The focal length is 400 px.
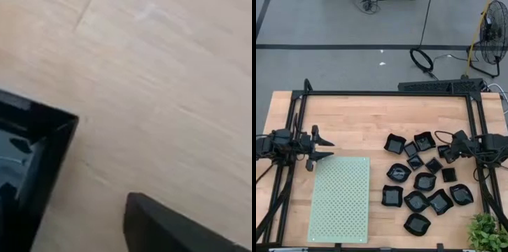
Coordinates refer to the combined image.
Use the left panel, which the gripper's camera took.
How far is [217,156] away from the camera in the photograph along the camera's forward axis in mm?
116

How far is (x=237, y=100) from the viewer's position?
0.388ft

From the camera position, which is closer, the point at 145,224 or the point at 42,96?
the point at 145,224

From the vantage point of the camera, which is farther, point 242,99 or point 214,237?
point 242,99

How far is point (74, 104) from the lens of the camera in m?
0.114

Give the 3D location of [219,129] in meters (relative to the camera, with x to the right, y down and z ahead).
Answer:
(0.024, 0.001, 0.117)

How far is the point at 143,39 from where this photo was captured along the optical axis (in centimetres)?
11.8

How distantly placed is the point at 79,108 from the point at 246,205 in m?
0.051

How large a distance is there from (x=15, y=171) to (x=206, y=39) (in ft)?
0.212

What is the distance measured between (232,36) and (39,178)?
0.066 metres

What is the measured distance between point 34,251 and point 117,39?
0.213ft

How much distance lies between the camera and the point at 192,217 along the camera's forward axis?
0.114 metres

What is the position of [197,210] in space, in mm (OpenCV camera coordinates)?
(18, 23, 114)

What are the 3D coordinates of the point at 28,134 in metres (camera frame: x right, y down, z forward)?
(-0.027, 0.002, 0.107)

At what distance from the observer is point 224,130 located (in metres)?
0.117

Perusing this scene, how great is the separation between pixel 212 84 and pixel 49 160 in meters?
0.049

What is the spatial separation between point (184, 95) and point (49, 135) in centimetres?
3.9

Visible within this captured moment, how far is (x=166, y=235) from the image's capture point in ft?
0.275

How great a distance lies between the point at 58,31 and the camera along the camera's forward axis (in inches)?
4.57

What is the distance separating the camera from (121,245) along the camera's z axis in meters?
0.111

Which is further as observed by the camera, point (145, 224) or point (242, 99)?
point (242, 99)
